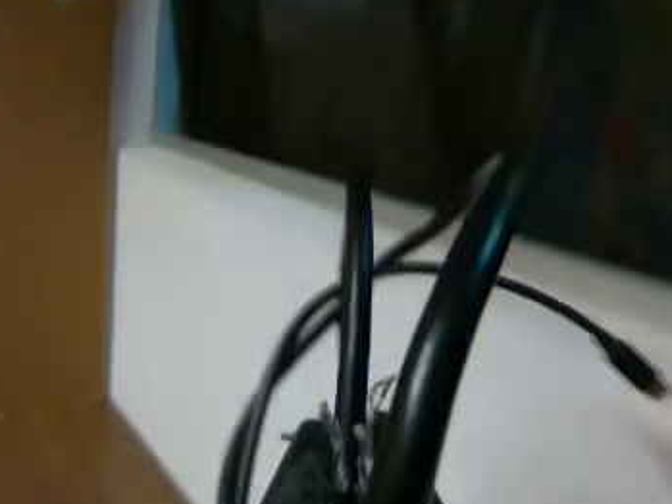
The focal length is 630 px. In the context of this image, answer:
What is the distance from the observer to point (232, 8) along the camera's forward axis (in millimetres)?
779

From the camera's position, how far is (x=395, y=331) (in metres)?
0.412

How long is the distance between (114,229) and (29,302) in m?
0.138

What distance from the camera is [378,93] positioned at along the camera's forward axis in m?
0.607

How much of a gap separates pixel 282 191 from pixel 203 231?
127mm

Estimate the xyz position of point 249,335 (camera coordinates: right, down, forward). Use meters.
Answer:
(-0.080, 0.077, 0.576)

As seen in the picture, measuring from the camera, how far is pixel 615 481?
301 millimetres

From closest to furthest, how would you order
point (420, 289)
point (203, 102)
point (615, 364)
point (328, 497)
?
point (328, 497) → point (615, 364) → point (420, 289) → point (203, 102)

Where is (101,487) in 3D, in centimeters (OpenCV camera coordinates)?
(-25.9, 26.0, 68.9)

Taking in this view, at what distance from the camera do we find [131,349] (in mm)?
808

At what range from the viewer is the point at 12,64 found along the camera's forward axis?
0.707m

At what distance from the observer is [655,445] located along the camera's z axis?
285mm

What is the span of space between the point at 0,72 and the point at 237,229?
362mm

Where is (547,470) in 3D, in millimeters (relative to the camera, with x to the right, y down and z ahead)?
(112, 116, 330)

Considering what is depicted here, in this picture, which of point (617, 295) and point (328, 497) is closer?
point (328, 497)

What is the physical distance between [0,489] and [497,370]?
58.1 cm

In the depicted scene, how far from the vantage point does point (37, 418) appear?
2.639 feet

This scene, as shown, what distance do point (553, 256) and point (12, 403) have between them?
2.378 ft

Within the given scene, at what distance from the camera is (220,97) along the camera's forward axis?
0.773 meters

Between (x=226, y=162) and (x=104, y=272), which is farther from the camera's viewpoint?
(x=104, y=272)

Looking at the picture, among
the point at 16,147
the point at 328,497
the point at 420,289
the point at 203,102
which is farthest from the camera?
the point at 203,102

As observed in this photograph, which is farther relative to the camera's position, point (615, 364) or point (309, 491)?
point (615, 364)

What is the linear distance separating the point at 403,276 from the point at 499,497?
14.6 cm
